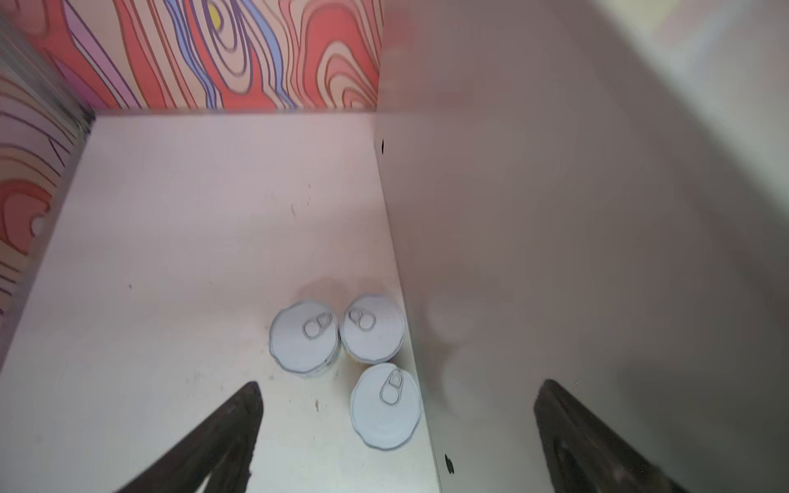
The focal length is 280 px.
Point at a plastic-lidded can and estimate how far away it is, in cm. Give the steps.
Position in the image: (302, 334)
Edge pixels: (269, 338), (338, 338)
Span in pixels = 338 - 269 = 69 px
True span ≈ 7.3 cm
Distance from the camera = focal length * true span / span in pixels = 280 * 7.3 / 69 = 29.6 cm
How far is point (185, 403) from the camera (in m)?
0.309
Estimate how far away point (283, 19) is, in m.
0.441
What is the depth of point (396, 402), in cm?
28.4
